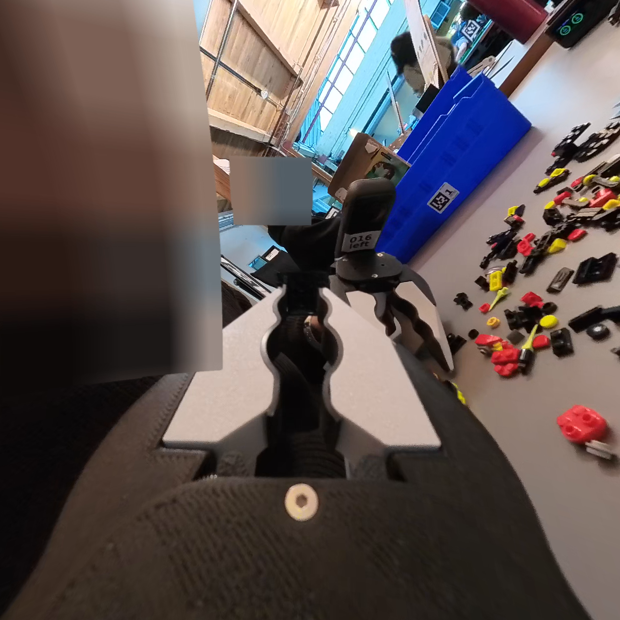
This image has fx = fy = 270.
Could you estimate how far the surface at x=23, y=550 is from the camera (millimetres)? Format: JSON
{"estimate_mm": 141}
What's the range from the camera to the surface at x=539, y=195 (millimetres)? Format: JSON
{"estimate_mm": 268}
checking depth order, the surface at x=424, y=406 or the surface at x=521, y=32 nearer the camera? Format: JSON
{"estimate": "surface at x=424, y=406"}
Is it more than 3000 mm from the camera to the surface at x=458, y=55? Format: JSON
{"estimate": true}
Need depth of the surface at x=443, y=414 from the camera. Report lengths in millimetres. Format: JSON
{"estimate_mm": 71}
